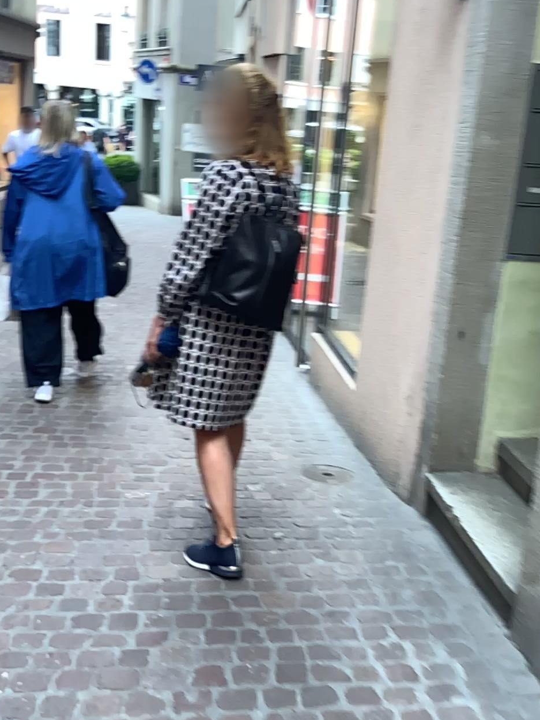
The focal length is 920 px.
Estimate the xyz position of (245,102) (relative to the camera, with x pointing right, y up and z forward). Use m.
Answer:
(-0.08, 0.80, 2.93)

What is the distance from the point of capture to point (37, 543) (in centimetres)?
326

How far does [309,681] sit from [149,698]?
43 cm

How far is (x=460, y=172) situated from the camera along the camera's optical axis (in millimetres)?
3275

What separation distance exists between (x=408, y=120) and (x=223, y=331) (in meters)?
1.69

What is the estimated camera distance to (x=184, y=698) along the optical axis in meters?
2.34

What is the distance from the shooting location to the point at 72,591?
2.90 meters

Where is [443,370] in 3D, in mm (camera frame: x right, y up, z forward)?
(663, -40, 3493)

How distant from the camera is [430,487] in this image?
11.5 ft

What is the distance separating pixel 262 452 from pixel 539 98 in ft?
6.79

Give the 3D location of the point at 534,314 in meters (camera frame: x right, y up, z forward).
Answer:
(1.00, 0.17, 3.45)

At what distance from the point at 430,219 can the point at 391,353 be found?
0.65 metres

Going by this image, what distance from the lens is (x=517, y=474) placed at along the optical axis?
3365 mm

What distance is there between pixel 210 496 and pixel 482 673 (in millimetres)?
1045

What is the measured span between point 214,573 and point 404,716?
93 centimetres

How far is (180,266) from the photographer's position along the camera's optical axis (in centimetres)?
291

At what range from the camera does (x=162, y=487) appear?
3.92 metres

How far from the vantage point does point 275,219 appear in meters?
2.91
